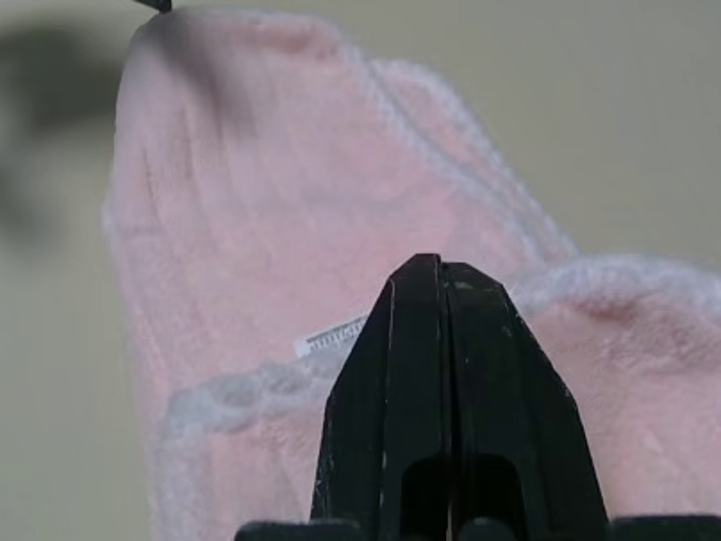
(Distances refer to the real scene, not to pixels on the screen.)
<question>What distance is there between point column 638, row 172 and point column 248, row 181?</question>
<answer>13.7 centimetres.</answer>
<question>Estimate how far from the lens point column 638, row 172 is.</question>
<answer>24.8 centimetres.</answer>
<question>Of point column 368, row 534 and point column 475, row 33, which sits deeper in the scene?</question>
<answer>Point column 475, row 33.</answer>
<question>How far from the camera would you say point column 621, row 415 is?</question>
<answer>13.7 centimetres.</answer>
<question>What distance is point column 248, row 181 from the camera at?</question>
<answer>22.8 centimetres.</answer>
